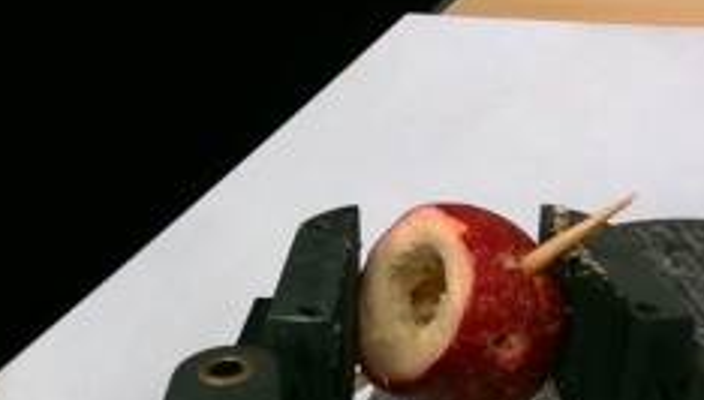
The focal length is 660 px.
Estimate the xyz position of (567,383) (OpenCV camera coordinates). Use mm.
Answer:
(30, 26, 89)

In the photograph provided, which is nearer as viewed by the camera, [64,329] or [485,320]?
[485,320]

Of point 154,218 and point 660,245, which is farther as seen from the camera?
point 154,218

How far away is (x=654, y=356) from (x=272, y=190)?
0.42 meters

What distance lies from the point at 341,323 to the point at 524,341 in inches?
0.95

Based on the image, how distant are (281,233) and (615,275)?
364 mm

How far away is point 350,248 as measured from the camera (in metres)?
0.10

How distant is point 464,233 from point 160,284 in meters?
0.41

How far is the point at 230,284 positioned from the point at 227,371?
14.19 inches

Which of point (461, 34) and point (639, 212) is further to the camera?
point (461, 34)

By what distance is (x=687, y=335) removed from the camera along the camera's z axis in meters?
0.07

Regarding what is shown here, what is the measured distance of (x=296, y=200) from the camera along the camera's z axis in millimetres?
456

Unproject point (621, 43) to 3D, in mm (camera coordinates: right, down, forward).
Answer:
(165, -96, 390)

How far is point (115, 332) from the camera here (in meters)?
0.45

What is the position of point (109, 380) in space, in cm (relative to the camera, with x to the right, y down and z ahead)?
(-14.9, 11.2, 41.4)

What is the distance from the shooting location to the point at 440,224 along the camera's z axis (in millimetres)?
92

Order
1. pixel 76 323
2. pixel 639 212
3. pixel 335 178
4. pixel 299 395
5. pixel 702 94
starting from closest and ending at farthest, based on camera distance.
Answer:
1. pixel 299 395
2. pixel 639 212
3. pixel 702 94
4. pixel 335 178
5. pixel 76 323

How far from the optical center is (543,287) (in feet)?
0.29

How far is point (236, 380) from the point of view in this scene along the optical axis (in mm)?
68

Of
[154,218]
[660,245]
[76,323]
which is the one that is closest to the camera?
[660,245]

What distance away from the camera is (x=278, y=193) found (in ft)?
1.56

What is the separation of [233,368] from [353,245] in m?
0.03

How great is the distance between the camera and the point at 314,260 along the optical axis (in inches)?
3.57
